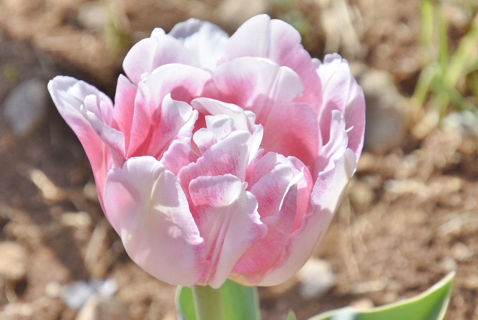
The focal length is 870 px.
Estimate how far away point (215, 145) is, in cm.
22.7
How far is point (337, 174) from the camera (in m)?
0.235
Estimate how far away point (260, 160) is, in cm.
23.6
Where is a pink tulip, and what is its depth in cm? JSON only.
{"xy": [220, 148], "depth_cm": 22.7}
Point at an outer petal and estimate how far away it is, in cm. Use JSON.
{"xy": [313, 220], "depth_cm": 23.7}
